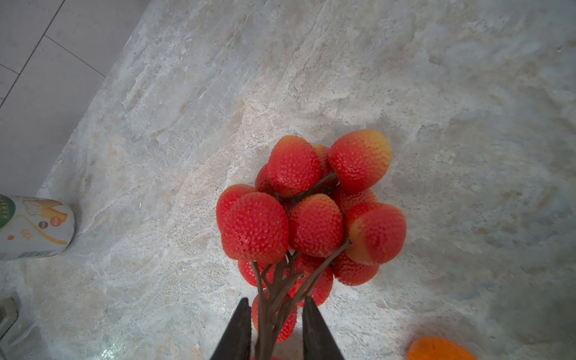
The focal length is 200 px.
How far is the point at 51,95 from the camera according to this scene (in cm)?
30.7

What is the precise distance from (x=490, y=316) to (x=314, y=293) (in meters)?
0.129

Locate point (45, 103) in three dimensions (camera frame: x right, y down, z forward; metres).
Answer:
(-0.351, -0.129, 0.306)

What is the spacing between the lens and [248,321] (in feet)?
0.256

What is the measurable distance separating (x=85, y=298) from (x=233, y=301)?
0.654 ft

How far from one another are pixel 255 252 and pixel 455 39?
0.786 ft

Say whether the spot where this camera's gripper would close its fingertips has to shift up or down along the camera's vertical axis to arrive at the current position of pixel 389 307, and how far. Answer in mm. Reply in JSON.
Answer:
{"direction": "down", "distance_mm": 35}

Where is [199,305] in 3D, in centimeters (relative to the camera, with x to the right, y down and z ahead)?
(-7.9, 10.6, 20.3)

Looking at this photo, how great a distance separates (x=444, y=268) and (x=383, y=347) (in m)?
0.075

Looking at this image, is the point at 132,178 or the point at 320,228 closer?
the point at 320,228

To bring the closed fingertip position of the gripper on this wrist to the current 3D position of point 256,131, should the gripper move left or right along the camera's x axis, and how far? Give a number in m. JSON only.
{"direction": "left", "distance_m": 0.022}

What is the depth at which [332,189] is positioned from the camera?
151 millimetres

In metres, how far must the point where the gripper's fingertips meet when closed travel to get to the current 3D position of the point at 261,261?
0.026

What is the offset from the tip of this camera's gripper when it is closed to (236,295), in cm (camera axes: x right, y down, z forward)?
(-3.8, 4.1, 10.1)

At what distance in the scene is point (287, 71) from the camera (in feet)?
0.711

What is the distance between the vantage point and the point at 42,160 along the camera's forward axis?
0.303 metres

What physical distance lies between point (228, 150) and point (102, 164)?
0.187 meters

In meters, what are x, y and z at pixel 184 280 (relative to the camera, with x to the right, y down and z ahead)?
(-0.098, 0.086, 0.212)

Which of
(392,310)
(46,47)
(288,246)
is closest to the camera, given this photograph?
(288,246)

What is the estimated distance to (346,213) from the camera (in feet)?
0.435

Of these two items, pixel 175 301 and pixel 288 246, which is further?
pixel 175 301

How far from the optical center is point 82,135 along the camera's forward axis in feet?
0.958

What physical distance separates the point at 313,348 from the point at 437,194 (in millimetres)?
160

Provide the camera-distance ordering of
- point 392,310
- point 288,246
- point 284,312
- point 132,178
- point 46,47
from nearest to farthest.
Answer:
point 284,312, point 288,246, point 392,310, point 132,178, point 46,47

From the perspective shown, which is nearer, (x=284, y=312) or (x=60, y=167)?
(x=284, y=312)

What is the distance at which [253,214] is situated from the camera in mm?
113

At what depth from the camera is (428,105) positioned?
0.175 m
